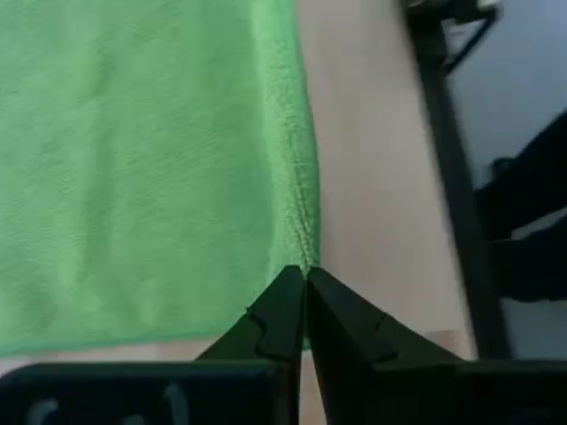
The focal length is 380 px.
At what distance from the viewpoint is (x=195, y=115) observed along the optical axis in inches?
6.85

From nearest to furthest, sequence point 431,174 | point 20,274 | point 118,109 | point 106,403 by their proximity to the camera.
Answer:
point 106,403 → point 20,274 → point 118,109 → point 431,174

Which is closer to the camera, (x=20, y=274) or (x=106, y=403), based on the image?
(x=106, y=403)

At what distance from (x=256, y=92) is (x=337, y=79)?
4.7cm

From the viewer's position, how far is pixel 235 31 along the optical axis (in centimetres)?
18.9

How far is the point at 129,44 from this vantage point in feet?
0.581

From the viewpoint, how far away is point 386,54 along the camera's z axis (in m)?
0.212

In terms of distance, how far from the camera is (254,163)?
17.1 cm

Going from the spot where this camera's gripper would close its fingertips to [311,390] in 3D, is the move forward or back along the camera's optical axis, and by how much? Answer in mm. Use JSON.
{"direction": "forward", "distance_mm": 50}

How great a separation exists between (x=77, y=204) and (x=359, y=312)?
0.128m

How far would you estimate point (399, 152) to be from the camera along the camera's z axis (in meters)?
0.198

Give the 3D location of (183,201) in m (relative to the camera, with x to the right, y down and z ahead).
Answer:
(-0.043, -0.005, 0.164)

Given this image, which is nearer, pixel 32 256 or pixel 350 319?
pixel 350 319

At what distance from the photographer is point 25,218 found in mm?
148

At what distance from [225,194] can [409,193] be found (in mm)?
93

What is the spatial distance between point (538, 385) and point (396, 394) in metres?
0.017

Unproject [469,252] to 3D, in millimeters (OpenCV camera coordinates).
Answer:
(92, 20, 193)

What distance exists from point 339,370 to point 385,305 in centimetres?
11.2

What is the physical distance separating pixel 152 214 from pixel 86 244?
0.029 metres

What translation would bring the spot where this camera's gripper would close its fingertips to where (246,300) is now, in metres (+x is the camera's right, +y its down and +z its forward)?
(-0.022, 0.017, 0.050)

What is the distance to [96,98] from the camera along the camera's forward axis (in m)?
0.167

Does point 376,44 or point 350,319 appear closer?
point 350,319

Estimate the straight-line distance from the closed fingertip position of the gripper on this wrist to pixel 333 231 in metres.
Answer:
0.072

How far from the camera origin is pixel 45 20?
170 mm

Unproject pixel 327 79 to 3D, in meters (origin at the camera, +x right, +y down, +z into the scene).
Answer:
(0.023, -0.068, 0.198)

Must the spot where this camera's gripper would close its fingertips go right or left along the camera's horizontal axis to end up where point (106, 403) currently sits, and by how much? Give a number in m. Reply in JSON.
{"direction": "left", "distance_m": 0.022}

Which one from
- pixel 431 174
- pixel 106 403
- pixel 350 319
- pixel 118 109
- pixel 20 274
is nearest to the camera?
pixel 106 403
